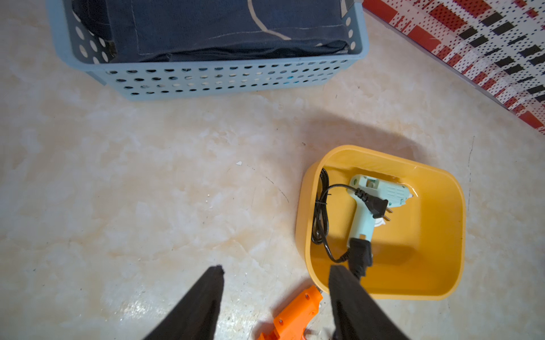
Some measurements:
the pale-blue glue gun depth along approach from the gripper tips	6.9 inches
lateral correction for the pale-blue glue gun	6.3 inches right
